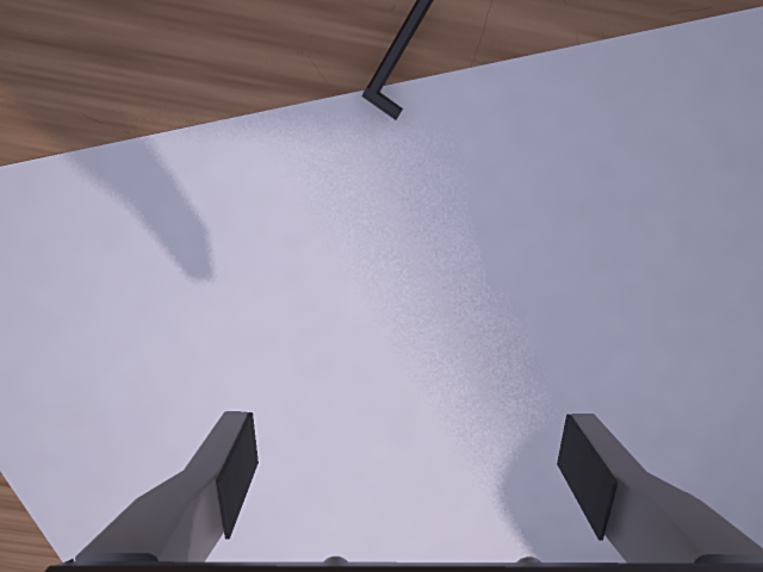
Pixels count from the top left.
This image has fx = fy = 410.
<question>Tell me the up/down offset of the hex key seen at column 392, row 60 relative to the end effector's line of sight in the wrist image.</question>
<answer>up by 11.0 centimetres</answer>
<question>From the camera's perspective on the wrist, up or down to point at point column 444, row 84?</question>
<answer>up</answer>
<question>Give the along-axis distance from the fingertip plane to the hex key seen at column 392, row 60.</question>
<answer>3.4 centimetres</answer>
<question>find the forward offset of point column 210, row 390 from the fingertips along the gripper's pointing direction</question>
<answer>4.5 centimetres</answer>
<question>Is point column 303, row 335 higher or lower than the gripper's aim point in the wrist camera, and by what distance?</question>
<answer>up by 1.4 centimetres</answer>
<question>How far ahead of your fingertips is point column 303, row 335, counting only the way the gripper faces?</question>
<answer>4.3 centimetres</answer>
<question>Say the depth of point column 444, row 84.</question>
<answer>12.8 centimetres</answer>
